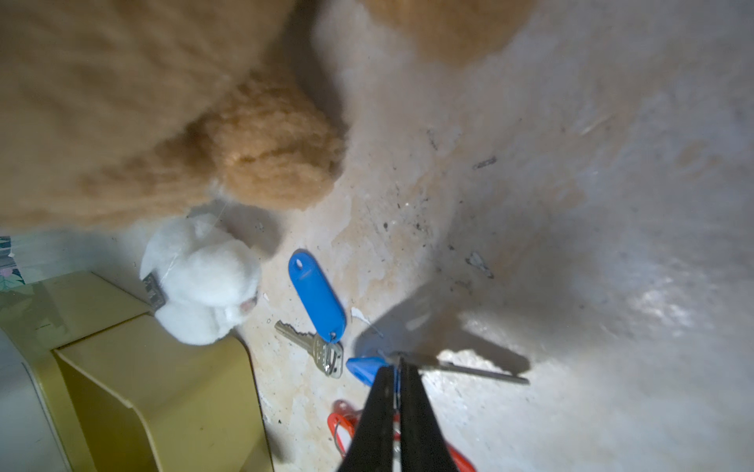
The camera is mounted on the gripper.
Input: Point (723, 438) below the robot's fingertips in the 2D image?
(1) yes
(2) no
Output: 1
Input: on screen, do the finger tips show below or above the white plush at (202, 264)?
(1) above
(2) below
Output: 2
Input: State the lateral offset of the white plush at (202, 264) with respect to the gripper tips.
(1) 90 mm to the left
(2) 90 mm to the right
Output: 1
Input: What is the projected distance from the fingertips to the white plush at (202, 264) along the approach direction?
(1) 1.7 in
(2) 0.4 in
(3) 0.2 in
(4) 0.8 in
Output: 1
